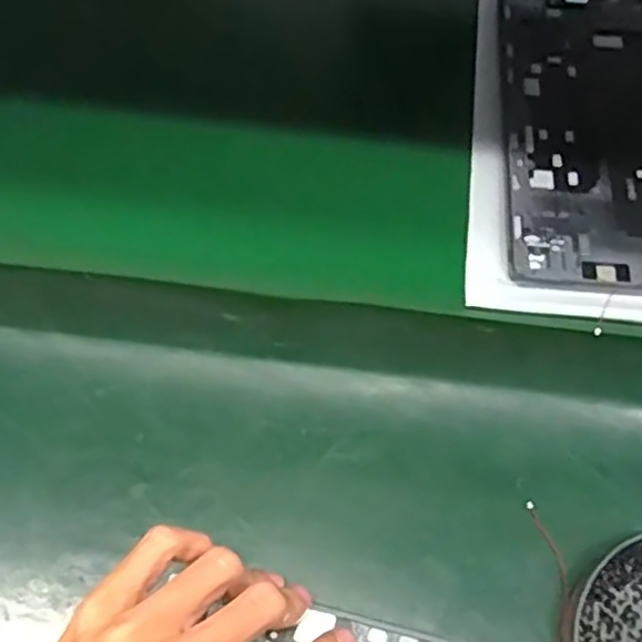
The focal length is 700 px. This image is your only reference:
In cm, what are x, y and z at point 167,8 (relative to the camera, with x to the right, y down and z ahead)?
(-10.5, -20.9, 53.2)

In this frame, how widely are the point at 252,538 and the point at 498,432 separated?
137 millimetres

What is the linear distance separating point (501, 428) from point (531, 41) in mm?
289

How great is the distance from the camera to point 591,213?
0.430 m

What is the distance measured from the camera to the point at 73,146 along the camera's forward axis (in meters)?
0.453

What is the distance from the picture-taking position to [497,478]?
343mm

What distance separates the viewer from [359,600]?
312mm

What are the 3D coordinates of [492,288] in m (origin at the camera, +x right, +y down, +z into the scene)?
(0.098, -0.016, 0.401)

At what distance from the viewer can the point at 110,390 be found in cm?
36.7

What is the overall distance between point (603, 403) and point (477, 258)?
0.109 metres

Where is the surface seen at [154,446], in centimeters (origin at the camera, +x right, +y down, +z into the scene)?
(-8.4, 6.5, 35.1)

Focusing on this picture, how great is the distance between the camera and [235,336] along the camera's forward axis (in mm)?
380

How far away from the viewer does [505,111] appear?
47.4 cm

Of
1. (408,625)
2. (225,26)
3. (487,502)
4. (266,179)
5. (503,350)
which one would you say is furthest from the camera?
(225,26)

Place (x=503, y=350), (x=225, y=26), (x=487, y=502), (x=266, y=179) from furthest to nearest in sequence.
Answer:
(x=225, y=26) > (x=266, y=179) > (x=503, y=350) > (x=487, y=502)

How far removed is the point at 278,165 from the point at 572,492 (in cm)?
25.2

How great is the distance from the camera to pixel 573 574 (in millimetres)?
317

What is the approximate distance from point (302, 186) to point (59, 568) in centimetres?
25.1

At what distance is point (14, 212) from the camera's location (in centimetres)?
43.2

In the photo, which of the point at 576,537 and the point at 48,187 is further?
the point at 48,187

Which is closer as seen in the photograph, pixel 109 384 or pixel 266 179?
pixel 109 384

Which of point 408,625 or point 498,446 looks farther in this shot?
point 498,446

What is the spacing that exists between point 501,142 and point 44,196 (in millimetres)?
280
